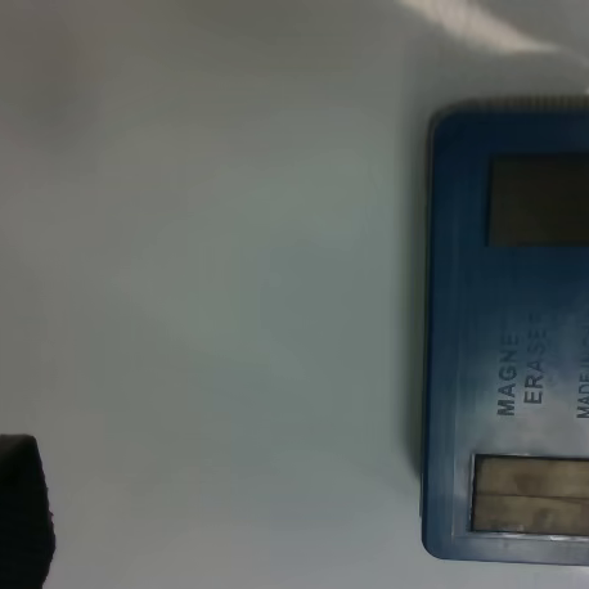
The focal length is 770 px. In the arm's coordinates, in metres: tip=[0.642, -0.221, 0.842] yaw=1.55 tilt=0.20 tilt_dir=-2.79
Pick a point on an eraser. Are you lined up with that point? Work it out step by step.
Eraser: at (552, 335)
Where the gripper would land: (390, 365)
Error right in the image ≈ 0.037 m
Error up in the image ≈ 0.014 m
Image right, in the arm's axes = (cos(yaw), sin(yaw)) = (cos(1.55), sin(1.55)) = (0.021, 1.000)
Image up, in the arm's axes = (-sin(yaw), cos(yaw)) = (-1.000, 0.021)
Move = error right × image right + error up × image up = 0.037 × (0.021, 1.000) + 0.014 × (-1.000, 0.021) = (-0.013, 0.037) m
New position = tip + move = (0.642, -0.221) + (-0.013, 0.037) = (0.629, -0.184) m
Distance to move = √((-0.013)² + 0.037²) = 0.039 m
Lined up (within 0.02 m)? 0.039 ≥ 0.02, so no
